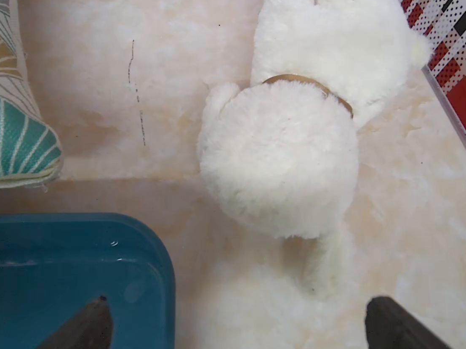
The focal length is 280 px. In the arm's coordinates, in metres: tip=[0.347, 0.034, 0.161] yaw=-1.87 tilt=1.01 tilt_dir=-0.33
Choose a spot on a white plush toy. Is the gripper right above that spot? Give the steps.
White plush toy: pixel (338, 46)
Where the gripper would land: (228, 335)
Offset right in the picture ≈ 0.079 m
Offset up in the picture ≈ 0.180 m
Picture right, in the arm's axes = (cos(yaw), sin(yaw)) = (cos(-1.87), sin(-1.87)) = (-0.295, -0.956)
Picture up, in the arm's axes = (-sin(yaw), cos(yaw)) = (0.956, -0.295)
Move = offset right × picture right + offset up × picture up = 0.079 × (-0.295, -0.956) + 0.180 × (0.956, -0.295) = (0.149, -0.129) m
Goal = tip + move = (0.347, 0.034) + (0.149, -0.129) = (0.496, -0.095) m
Length of the move = √(0.149² + (-0.129)²) = 0.197 m
Lined up (within 0.02 m)? 0.197 ≥ 0.02, so no
